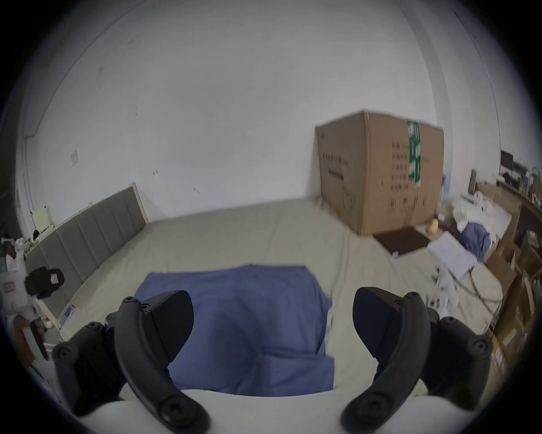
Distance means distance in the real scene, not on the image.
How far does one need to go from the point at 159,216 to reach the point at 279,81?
1.428 meters

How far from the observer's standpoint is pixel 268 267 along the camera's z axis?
527mm

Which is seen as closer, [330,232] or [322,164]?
[330,232]

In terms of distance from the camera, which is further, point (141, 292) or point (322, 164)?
point (322, 164)

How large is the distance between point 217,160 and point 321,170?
74.1cm

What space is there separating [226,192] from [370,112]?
3.346 ft

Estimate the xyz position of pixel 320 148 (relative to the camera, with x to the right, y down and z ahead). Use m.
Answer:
(0.338, -0.465, 0.995)

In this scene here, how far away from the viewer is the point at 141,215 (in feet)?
3.696

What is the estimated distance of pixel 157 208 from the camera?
1.174 metres

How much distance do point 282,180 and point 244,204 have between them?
0.335 meters

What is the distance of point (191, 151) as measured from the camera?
1.015 m

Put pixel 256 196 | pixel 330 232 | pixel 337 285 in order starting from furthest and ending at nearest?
pixel 256 196 > pixel 330 232 > pixel 337 285

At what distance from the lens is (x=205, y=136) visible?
977 millimetres

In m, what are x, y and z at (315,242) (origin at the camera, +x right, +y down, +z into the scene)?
(0.185, 0.101, 0.640)

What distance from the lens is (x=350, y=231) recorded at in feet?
2.205

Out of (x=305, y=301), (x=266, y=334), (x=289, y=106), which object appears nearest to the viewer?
(x=266, y=334)

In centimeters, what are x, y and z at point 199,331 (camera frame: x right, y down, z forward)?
(-18.5, 29.9, 32.4)

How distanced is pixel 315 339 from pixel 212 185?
3.674ft

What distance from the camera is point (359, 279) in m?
0.421

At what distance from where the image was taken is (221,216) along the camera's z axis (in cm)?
105.4

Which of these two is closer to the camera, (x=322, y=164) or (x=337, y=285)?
(x=337, y=285)

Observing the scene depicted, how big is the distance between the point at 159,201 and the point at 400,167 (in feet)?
5.287

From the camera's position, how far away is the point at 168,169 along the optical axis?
3.467 feet
